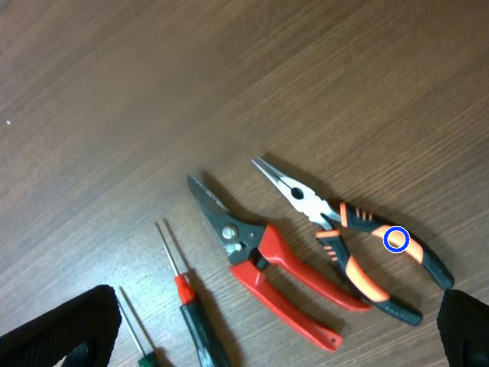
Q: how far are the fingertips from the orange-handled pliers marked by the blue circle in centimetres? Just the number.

15.3

